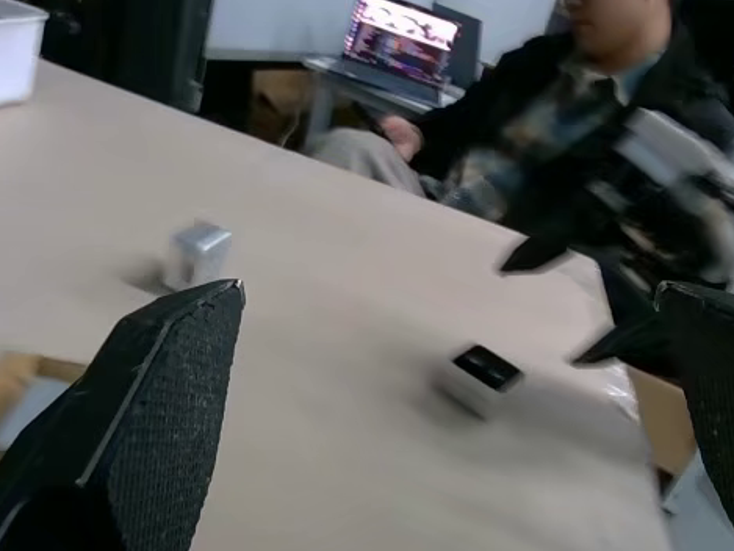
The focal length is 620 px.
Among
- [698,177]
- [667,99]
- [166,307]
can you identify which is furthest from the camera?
[667,99]

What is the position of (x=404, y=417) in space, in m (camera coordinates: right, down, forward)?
(0.021, 0.080, 0.350)

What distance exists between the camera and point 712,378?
83 millimetres

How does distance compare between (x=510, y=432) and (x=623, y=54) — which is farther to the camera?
(x=623, y=54)

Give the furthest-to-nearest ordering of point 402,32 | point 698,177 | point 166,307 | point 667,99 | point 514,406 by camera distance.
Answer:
point 402,32 > point 667,99 > point 514,406 > point 698,177 > point 166,307

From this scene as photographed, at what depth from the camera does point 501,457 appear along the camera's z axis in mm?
340

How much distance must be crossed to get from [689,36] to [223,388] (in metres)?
1.077

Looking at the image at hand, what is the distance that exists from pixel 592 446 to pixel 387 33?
4.839 feet

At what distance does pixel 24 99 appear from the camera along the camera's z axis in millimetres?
648

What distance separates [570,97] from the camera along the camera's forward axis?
985mm

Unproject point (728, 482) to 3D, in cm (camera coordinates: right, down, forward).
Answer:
(4.8, 2.8, 8.0)

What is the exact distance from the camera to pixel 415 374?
0.389 metres

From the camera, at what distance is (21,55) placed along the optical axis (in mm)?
609

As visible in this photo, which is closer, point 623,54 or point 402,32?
point 623,54

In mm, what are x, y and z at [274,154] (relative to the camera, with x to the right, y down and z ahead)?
(-113, -149, 762)

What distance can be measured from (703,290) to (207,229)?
0.348 m

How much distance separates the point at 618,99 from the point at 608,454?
728 mm

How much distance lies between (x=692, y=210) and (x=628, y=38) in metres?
0.752

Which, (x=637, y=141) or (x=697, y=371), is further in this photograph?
(x=637, y=141)

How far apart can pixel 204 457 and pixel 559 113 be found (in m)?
1.001

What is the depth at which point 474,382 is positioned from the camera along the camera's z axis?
37.1cm

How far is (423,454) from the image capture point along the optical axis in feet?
1.069

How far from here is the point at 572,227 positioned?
0.344 meters
